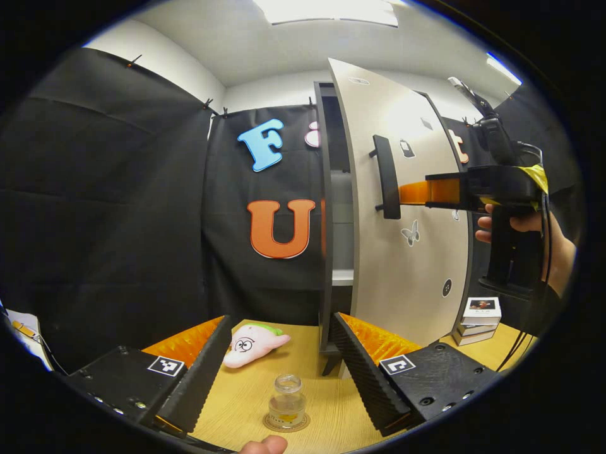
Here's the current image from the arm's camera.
Query: what is distance of the surface at (299, 242) to the camera
Round it.
Result: 84 cm.
Query: Depth estimate for the surface at (238, 351), please. Round it.
Result: 43 cm.
Query: Does the gap between the lens and the surface at (264, 223) exceed 40 cm?
Result: Yes.
Query: How far away from the viewer does the surface at (213, 246) sit? Round it.
Result: 87 cm.
Query: depth check: the surface at (197, 120) vs the surface at (242, 341), which is farther
Result: The surface at (197, 120).
Query: Tell me if the surface at (313, 111) is nearer to the camera than 200 cm.
Result: Yes.
